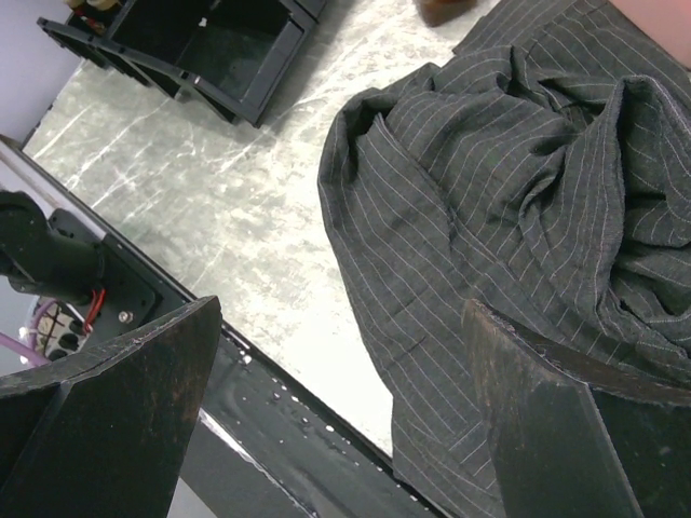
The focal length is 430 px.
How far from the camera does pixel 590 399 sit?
0.221 ft

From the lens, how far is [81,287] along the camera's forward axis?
41.5 cm

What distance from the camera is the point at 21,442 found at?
0.06 metres

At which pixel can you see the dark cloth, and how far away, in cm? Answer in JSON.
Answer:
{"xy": [518, 183], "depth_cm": 28.2}

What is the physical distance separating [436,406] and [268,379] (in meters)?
0.15

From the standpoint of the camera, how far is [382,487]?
0.31 m

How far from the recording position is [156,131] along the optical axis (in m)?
0.49

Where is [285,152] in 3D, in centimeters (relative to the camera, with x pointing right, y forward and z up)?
(-6.8, 42.0, 10.3)

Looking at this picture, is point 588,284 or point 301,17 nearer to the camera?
point 588,284

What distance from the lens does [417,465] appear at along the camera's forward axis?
0.989 ft

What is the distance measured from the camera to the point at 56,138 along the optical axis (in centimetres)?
54.2

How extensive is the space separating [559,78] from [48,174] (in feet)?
1.92

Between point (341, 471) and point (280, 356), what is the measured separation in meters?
0.10

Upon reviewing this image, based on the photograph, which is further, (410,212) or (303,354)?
(303,354)

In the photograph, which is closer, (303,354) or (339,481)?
(339,481)

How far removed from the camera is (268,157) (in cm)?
42.6

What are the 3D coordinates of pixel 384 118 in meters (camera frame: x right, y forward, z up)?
(0.026, 0.352, 0.115)

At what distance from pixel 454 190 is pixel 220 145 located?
0.858ft
